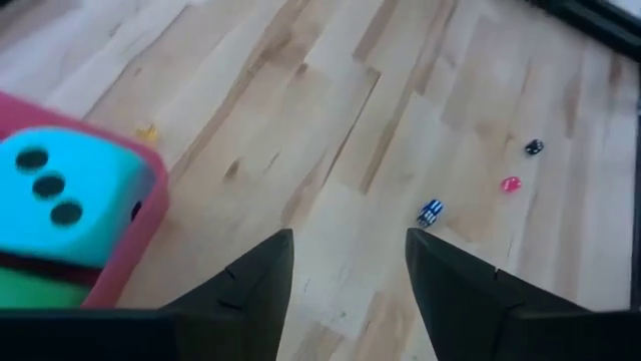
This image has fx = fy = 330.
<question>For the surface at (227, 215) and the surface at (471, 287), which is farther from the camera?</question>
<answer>surface at (227, 215)</answer>
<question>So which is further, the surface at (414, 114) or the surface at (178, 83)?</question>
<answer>surface at (414, 114)</answer>
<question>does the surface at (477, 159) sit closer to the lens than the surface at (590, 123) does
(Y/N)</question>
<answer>Y</answer>
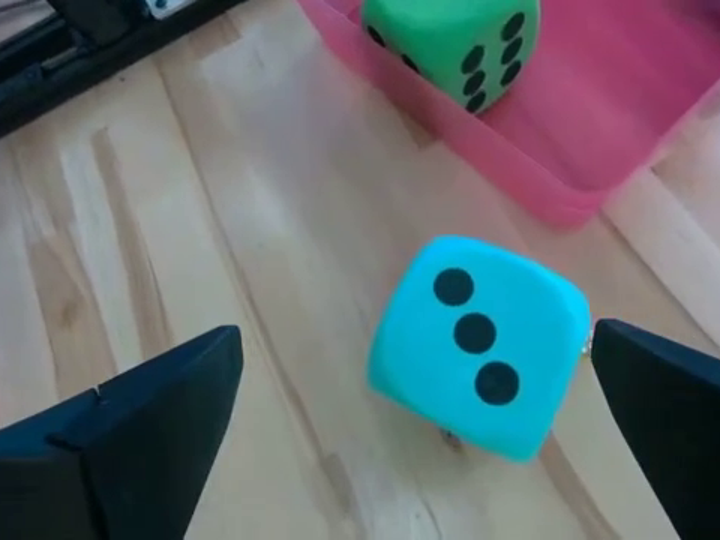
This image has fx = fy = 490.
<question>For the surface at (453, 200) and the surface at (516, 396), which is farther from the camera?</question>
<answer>surface at (453, 200)</answer>
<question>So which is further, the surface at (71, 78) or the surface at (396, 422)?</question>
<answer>surface at (71, 78)</answer>
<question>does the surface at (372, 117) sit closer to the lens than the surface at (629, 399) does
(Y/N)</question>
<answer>N</answer>
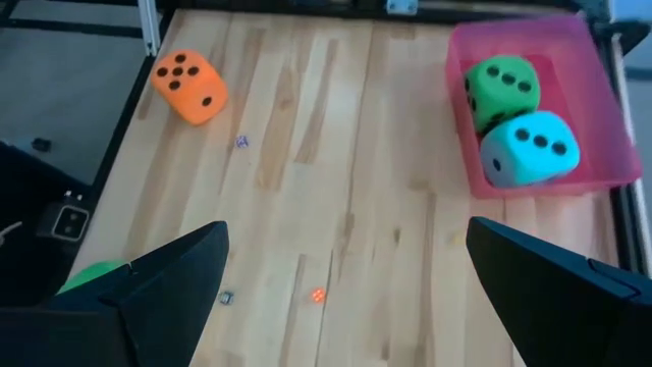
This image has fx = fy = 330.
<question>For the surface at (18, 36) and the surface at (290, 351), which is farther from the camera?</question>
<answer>surface at (18, 36)</answer>
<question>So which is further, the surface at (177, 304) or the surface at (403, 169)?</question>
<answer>surface at (403, 169)</answer>
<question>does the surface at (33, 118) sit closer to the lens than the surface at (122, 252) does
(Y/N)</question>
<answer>N</answer>
